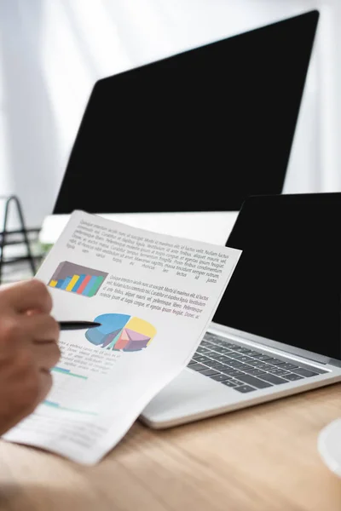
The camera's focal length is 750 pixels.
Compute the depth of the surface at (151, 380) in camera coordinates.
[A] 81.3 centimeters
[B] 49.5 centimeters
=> [A]
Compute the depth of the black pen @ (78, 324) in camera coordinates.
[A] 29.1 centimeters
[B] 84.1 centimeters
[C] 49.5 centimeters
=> [B]
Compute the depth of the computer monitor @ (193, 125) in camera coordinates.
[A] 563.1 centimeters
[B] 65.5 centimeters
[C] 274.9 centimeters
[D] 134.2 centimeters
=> [D]
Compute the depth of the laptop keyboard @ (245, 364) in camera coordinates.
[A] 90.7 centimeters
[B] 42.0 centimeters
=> [A]
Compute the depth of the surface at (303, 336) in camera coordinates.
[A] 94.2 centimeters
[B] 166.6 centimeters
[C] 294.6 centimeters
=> [A]
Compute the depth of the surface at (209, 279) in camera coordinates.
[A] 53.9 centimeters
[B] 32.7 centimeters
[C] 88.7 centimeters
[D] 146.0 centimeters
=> [C]
